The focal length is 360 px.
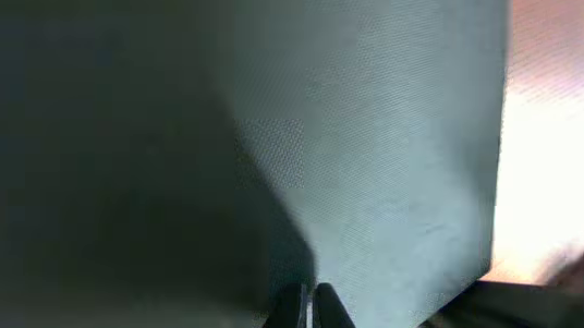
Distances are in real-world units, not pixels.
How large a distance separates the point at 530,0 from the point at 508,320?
23.4 cm

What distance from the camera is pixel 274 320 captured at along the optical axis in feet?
0.230

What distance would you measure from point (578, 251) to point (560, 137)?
0.204 meters

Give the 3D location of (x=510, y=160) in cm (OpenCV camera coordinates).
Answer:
(18.8, -0.3, 29.5)

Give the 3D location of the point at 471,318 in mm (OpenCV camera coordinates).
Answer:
(77, 66, 146)

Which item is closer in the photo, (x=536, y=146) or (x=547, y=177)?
(x=536, y=146)

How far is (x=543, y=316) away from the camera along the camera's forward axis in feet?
0.441

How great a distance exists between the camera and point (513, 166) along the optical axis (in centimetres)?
30.0

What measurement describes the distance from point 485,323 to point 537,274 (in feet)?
1.050

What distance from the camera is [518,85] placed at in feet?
0.896

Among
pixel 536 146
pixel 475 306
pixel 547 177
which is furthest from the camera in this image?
pixel 547 177

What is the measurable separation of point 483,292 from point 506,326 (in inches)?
0.64

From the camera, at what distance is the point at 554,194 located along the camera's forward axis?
0.355m

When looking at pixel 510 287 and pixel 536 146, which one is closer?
pixel 510 287

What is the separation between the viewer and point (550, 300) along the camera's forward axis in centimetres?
13.9

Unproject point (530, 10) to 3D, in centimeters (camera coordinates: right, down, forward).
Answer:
(17.7, -11.4, 25.7)

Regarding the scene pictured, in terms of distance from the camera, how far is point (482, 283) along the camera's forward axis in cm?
15.4

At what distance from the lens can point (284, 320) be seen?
70 mm

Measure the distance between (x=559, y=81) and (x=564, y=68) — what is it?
0.039ft

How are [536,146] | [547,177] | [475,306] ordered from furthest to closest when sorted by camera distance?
[547,177], [536,146], [475,306]

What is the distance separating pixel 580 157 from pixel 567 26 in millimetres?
155

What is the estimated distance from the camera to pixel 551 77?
297mm
